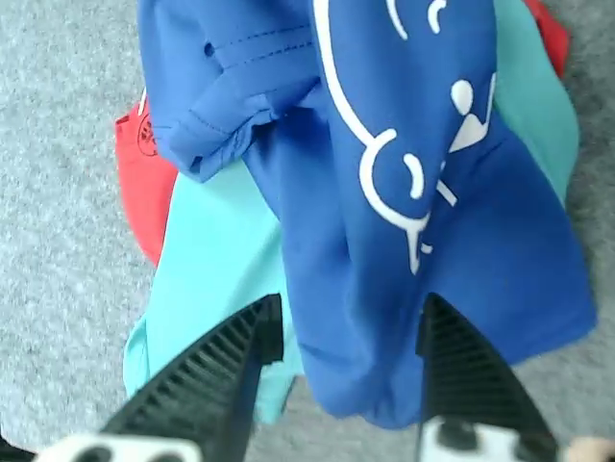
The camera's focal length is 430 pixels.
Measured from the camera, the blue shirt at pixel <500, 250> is six inches away.
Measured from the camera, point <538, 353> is eight inches away.
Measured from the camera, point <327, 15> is four inches away.
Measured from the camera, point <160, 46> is nine inches away.
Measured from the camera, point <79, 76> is twelve inches away.
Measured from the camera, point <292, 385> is ten inches away.
